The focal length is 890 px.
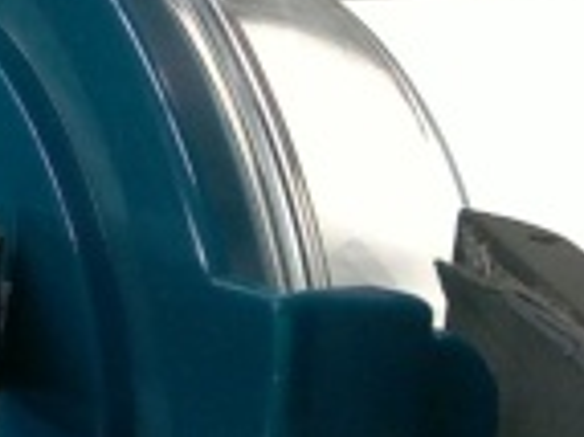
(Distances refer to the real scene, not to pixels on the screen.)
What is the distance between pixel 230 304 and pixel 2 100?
0.127 ft

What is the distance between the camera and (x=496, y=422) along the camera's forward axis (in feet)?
0.290

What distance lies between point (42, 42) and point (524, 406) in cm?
5.8

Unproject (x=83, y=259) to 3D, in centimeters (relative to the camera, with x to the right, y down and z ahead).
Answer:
(-2.0, 0.4, 8.2)

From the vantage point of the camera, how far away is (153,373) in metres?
0.079

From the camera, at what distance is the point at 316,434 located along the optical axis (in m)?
0.072

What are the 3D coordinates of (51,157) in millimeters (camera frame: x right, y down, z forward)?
(-24, -6, 85)

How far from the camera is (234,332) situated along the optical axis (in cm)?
7.2

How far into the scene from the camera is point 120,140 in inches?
3.16

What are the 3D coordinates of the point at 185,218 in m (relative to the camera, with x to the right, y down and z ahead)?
(-0.009, 0.000, 0.075)

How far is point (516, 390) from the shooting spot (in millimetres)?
85

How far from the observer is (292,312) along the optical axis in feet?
0.226

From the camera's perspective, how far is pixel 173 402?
0.078 metres

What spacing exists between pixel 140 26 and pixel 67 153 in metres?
0.015

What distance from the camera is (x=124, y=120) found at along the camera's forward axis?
0.080 meters
